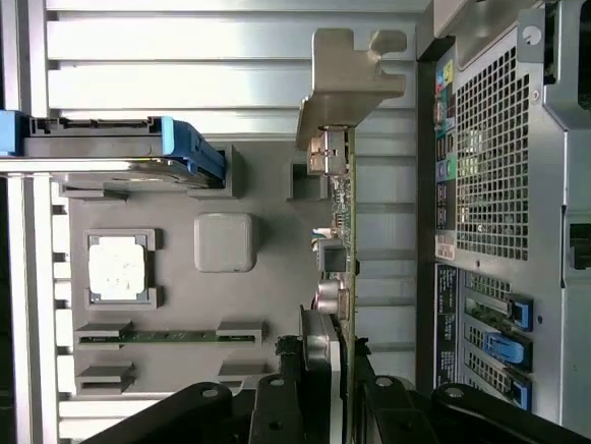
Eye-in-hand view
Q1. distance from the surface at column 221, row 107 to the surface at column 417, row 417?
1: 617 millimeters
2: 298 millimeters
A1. 2

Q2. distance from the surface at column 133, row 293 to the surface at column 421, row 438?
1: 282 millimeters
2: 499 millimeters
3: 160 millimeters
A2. 1

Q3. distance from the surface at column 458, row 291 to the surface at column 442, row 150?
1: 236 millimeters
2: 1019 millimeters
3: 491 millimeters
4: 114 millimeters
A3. 4

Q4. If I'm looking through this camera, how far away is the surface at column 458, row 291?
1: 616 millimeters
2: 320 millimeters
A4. 2

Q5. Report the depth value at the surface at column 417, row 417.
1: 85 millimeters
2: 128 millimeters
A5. 1

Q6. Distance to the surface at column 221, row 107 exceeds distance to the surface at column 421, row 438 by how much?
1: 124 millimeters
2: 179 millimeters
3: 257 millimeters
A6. 3

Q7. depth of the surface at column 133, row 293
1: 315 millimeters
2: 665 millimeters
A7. 1

